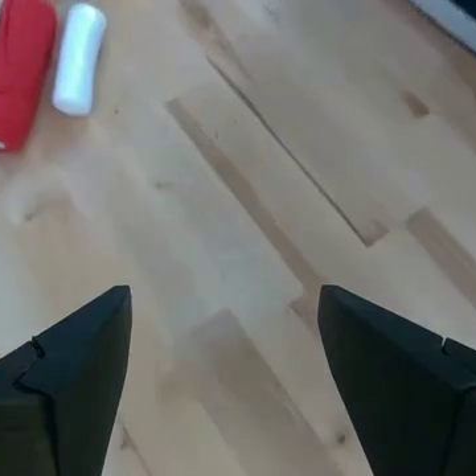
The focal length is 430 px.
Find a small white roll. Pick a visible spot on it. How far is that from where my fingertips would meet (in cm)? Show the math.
Where the fingertips would meet: at (236, 312), depth ≈ 10.9 cm
Small white roll: at (86, 19), depth ≈ 28.9 cm
Forward = object depth - fingertip depth = 28.9 - 10.9 = 18.0 cm
Right of the fingertips ≈ -8.4 cm
Down from the fingertips ≈ -16.7 cm
Straight-line distance = √(forward² + right² + down²) = √(18.0² + (-8.4)² + (-16.7)²) = 26.0 cm
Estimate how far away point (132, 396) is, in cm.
25.3
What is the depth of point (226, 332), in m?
0.25
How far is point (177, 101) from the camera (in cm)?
29.3
